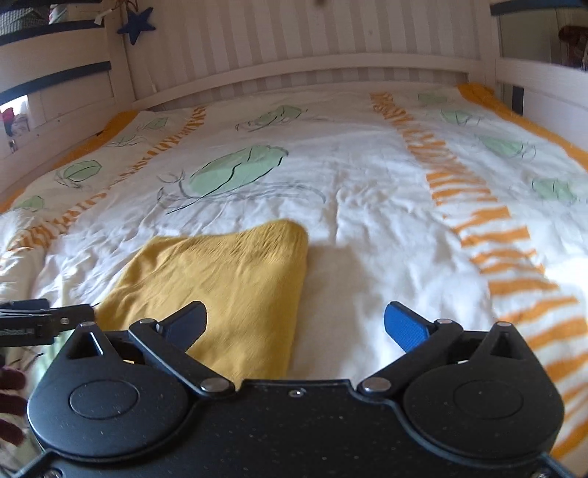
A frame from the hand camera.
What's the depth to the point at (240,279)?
21.6 cm.
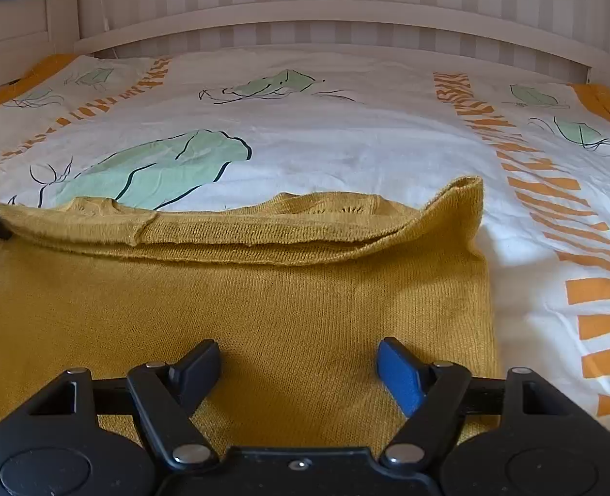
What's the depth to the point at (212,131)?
45.5 cm.
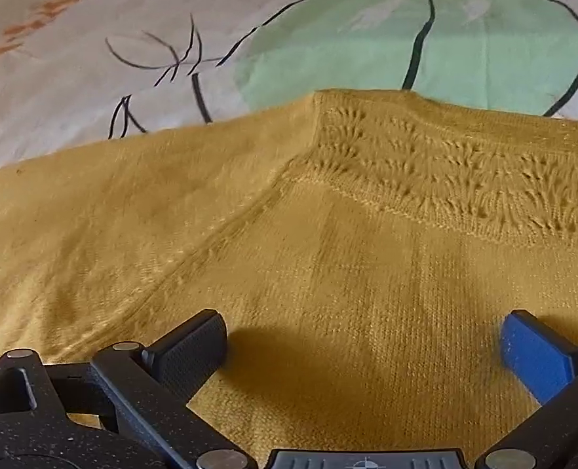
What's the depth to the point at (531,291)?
13.0 cm.
